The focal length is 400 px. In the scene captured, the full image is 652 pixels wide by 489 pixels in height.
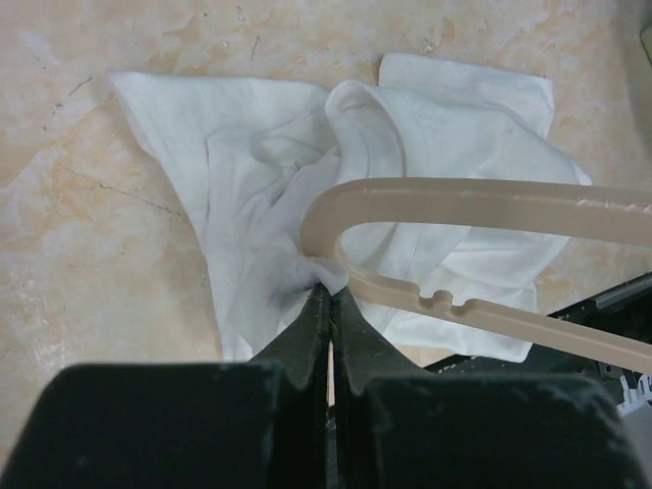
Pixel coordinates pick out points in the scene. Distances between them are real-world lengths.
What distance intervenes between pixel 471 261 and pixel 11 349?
1.074ft

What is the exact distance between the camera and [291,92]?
11.98 inches

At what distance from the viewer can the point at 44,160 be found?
0.860 ft

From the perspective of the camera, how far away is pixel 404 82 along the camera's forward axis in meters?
0.332

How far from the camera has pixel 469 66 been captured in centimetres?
34.7

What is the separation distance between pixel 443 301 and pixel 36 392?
278 millimetres

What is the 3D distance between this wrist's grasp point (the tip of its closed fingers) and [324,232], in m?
0.024

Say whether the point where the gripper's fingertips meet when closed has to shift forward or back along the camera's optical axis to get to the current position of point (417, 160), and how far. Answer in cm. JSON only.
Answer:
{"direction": "forward", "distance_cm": 9.0}

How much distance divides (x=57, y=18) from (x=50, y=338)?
214mm

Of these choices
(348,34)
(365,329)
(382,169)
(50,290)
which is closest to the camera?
(365,329)

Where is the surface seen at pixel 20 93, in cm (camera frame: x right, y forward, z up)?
(-20.3, 25.7, 9.9)

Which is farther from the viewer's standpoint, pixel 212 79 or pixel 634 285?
pixel 634 285

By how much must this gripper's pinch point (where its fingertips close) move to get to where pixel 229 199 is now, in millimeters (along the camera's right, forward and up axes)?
(-70, 120, 50)

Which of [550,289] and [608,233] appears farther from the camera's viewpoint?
[550,289]

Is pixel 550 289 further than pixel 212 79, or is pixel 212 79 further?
pixel 550 289

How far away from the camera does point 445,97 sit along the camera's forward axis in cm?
34.3

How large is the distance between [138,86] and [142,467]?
0.251 metres

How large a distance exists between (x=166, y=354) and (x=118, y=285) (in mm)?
60

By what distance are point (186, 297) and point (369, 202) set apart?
20.1 cm

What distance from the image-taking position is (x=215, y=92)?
27.1cm

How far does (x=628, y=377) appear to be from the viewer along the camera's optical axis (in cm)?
40.0

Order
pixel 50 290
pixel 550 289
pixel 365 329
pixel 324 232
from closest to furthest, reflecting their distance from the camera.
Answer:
1. pixel 365 329
2. pixel 324 232
3. pixel 50 290
4. pixel 550 289

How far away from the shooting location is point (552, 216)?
11.3 centimetres

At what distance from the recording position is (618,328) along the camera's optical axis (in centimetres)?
39.6

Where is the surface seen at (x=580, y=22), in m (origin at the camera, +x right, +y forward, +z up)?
(0.241, 0.382, 0.216)

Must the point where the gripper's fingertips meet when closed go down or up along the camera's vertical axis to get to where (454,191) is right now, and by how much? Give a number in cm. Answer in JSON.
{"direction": "up", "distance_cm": 3.5}

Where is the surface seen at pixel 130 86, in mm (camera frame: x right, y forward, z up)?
(-117, 231, 93)
